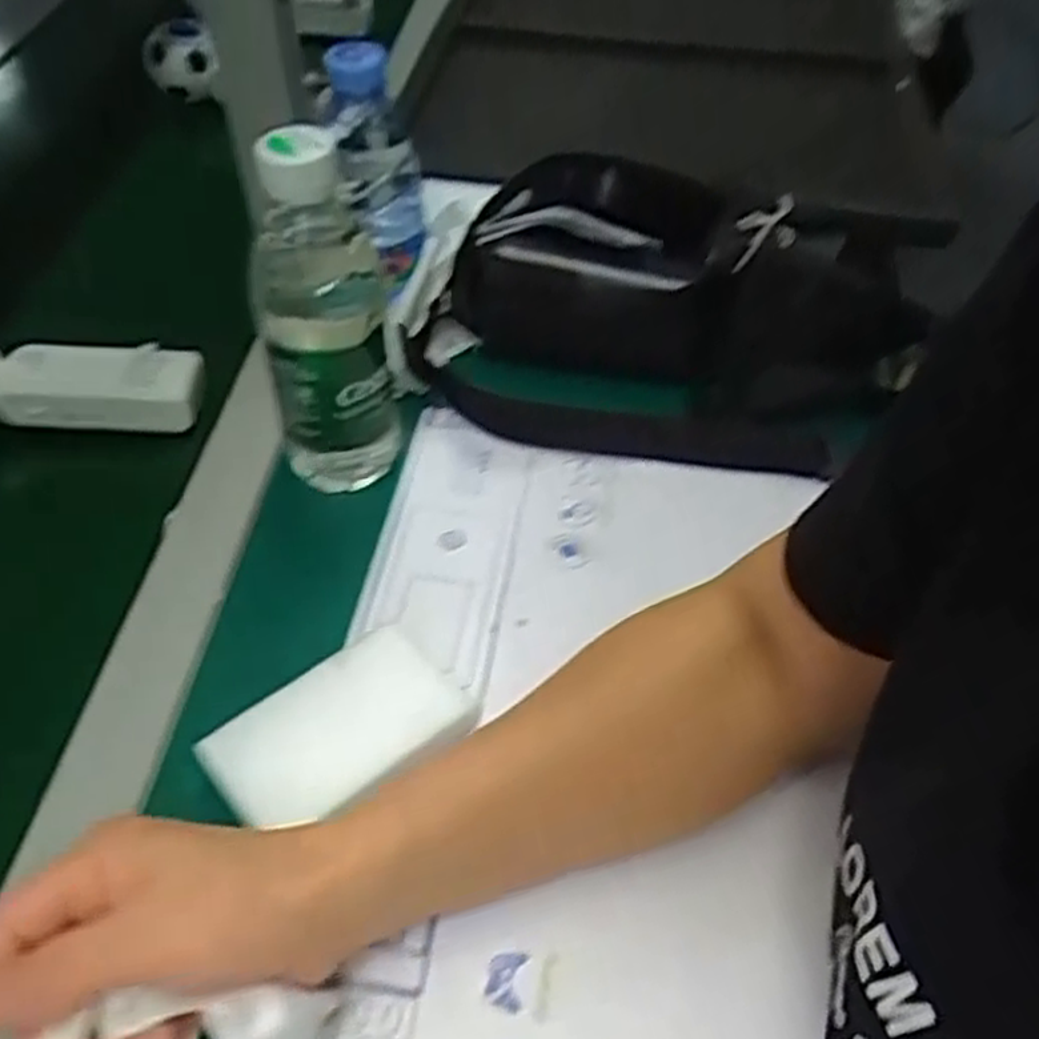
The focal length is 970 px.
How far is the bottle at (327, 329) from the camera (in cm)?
46.8
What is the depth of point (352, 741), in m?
0.403
